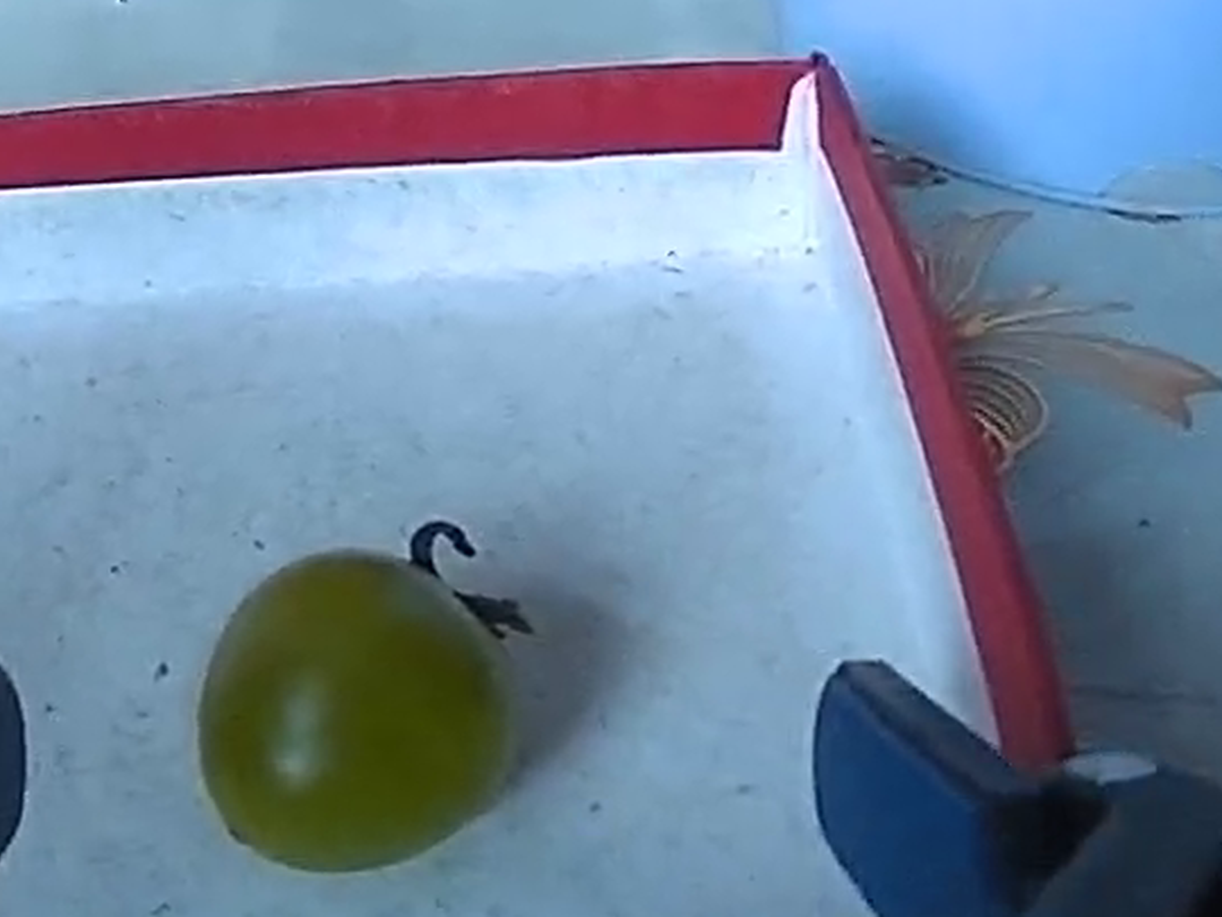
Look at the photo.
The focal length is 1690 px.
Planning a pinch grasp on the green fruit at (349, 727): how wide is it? From the image, the width of the green fruit at (349, 727) is estimated at 3.4 centimetres.
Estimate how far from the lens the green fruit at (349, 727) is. In this image, the depth of the green fruit at (349, 727) is roughly 16.7 centimetres.
